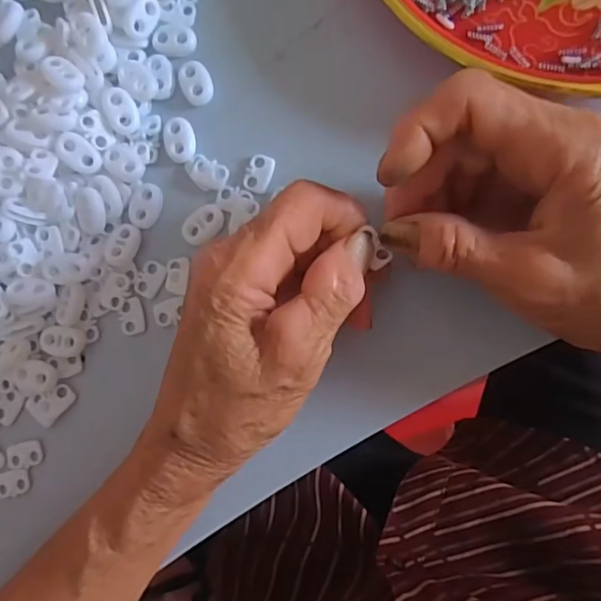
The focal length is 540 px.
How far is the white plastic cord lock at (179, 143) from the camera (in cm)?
26.7
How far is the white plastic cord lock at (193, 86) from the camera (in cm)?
26.7
